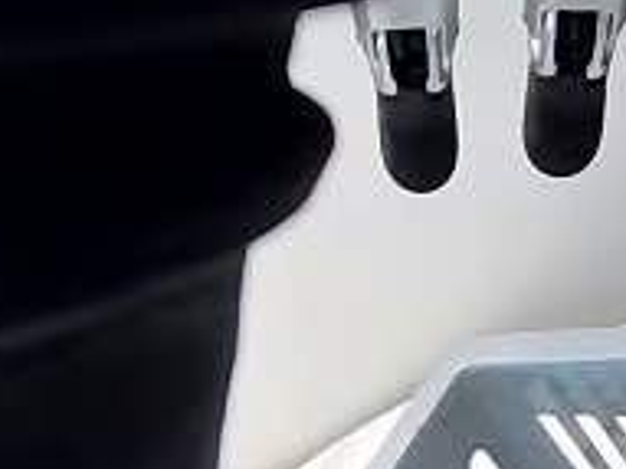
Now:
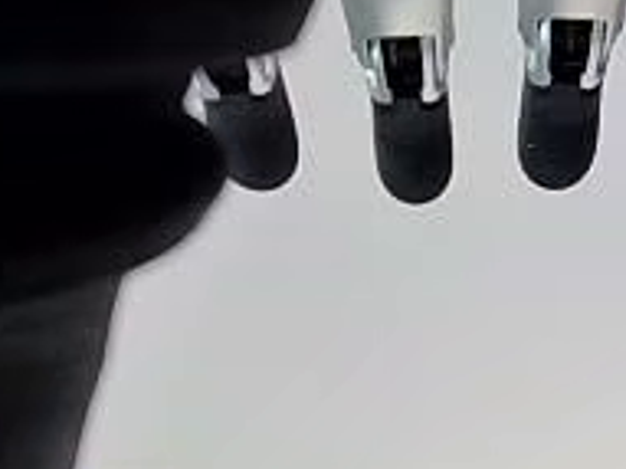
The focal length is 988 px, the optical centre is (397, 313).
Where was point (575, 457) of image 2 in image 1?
hidden
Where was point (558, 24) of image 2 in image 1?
on the gripper
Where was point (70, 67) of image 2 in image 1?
on the gripper
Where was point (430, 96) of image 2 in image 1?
on the gripper
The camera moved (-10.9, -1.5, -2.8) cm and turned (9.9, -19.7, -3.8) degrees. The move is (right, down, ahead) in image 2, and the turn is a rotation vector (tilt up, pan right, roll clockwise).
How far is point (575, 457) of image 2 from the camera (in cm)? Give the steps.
In image 1: hidden, so can't triangulate
Depth ≈ 64.4 cm
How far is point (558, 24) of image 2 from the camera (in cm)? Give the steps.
In image 1: it moves with the camera, so can't triangulate
Depth ≈ 15.6 cm
